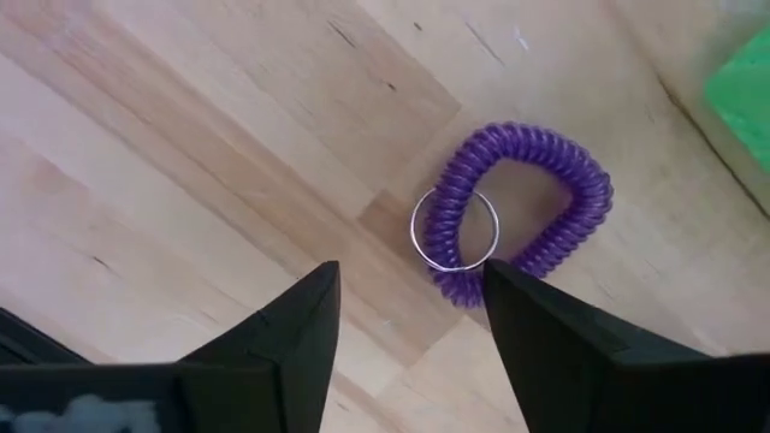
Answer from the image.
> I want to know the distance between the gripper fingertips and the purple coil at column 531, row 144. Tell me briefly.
Straight-line range from the fingertips to the purple coil at column 531, row 144: 0.046 metres.
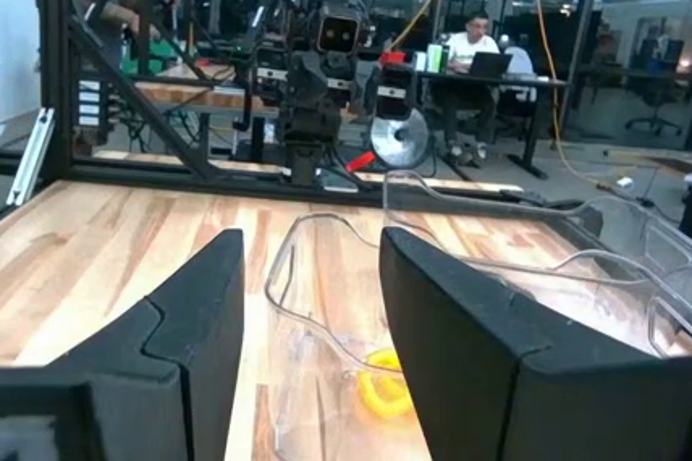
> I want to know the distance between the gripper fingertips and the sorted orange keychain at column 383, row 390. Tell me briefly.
Straight-line range from the fingertips to the sorted orange keychain at column 383, row 390: 0.301 metres.
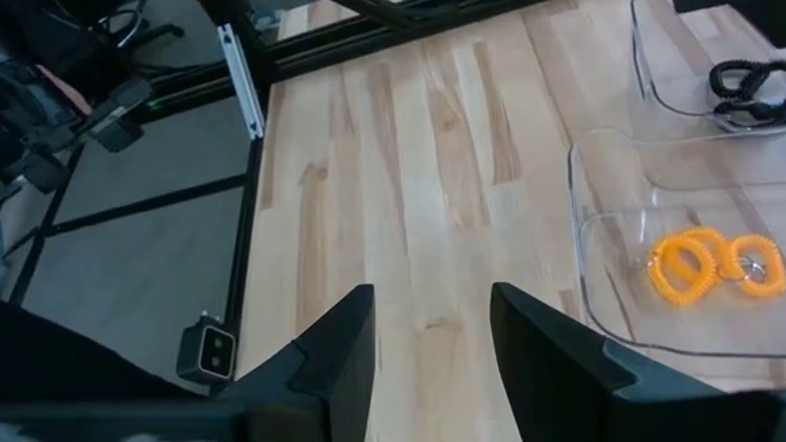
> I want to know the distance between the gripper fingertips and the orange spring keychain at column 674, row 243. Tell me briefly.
Straight-line range from the fingertips to the orange spring keychain at column 674, row 243: 0.333 metres.
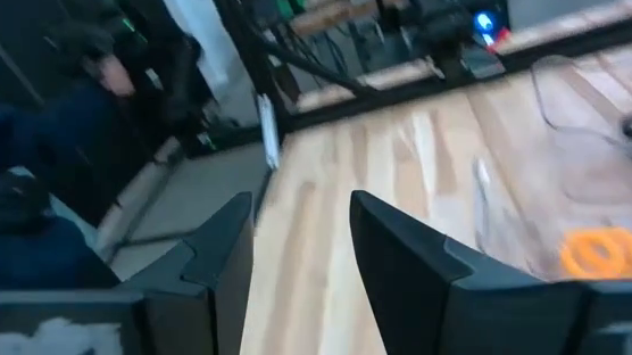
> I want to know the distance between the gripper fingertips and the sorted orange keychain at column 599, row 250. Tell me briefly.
Straight-line range from the fingertips to the sorted orange keychain at column 599, row 250: 0.397 metres.
